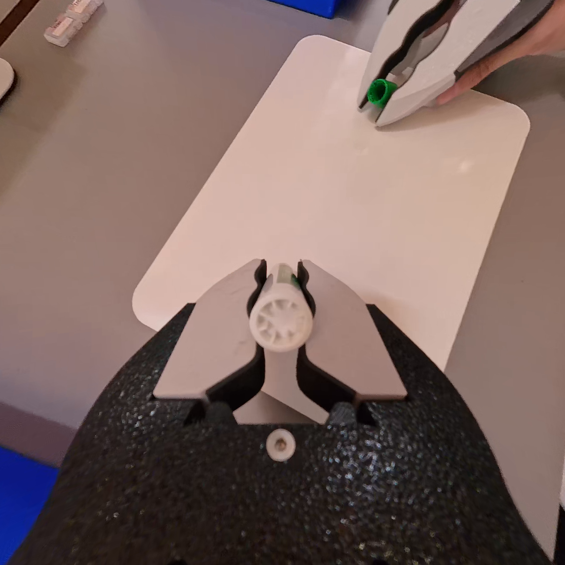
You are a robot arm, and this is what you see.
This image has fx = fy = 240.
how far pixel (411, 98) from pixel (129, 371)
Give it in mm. Somewhere around 250 mm.
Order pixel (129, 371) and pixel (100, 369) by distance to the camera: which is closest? Pixel (129, 371) is closer.
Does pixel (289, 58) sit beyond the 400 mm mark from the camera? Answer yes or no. no
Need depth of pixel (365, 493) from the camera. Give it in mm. It's 43 mm away.
